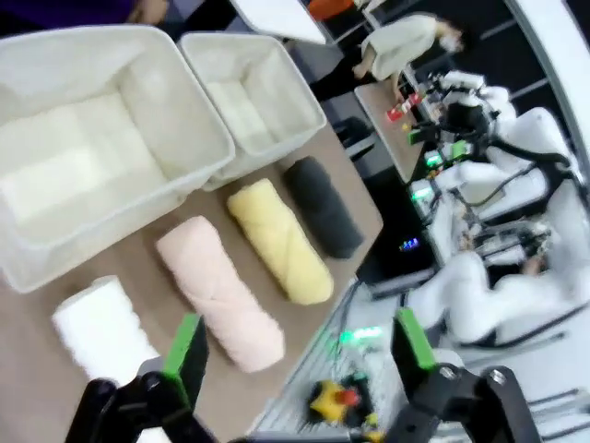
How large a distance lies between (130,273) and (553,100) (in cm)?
431.4

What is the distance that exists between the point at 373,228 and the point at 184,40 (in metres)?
0.710

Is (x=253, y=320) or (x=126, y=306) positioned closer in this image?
(x=126, y=306)

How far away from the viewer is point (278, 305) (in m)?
0.547

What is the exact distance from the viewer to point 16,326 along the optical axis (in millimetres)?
243

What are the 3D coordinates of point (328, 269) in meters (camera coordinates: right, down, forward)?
(0.073, 0.088, 0.697)

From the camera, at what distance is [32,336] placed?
254mm

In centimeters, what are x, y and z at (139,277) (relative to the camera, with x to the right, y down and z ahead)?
(-19.2, 6.2, 38.1)

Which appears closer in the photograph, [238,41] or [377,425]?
[238,41]

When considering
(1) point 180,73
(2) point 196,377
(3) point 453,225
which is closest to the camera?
(2) point 196,377

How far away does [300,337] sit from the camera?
560 mm

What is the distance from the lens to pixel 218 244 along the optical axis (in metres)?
0.408

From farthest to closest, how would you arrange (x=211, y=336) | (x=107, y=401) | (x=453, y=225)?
(x=453, y=225), (x=211, y=336), (x=107, y=401)

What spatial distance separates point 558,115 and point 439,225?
268.5 cm

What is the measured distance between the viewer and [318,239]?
0.690 meters

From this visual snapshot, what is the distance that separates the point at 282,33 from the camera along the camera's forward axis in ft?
3.382

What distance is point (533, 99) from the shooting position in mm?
2963

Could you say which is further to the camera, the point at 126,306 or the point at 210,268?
the point at 210,268

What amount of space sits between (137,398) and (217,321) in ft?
1.067

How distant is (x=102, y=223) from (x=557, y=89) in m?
4.215

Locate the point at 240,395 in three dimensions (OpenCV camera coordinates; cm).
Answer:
(-7.6, 23.7, 42.4)

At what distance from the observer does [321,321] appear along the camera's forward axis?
617 mm

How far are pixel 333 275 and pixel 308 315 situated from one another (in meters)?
0.131
